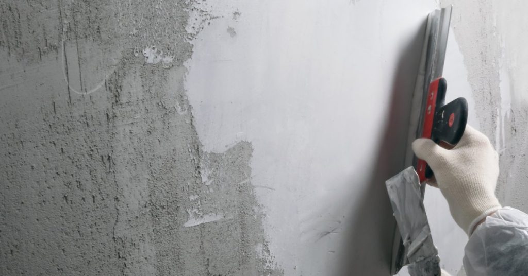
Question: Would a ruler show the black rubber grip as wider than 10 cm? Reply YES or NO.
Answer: NO

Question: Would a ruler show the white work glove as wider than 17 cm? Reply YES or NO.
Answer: NO

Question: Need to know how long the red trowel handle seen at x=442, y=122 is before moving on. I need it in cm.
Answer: approx. 14.9 cm

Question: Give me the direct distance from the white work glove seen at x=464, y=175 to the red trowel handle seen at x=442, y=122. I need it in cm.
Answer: approx. 8.3 cm

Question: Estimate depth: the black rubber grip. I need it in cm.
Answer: approx. 70.7 cm

